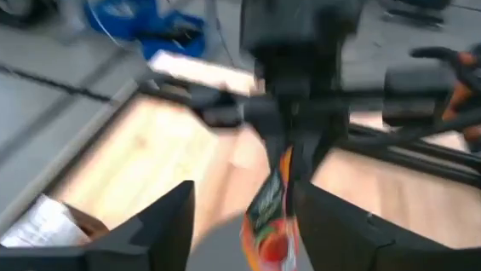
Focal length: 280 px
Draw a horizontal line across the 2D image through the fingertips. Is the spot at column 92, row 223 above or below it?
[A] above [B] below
B
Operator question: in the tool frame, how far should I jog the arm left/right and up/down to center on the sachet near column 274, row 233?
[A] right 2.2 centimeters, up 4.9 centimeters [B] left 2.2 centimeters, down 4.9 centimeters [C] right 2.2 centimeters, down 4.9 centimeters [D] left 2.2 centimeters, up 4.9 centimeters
C
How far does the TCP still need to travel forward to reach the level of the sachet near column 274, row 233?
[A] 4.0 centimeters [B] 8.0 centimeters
A
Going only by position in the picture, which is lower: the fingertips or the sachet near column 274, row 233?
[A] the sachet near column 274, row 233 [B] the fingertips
A
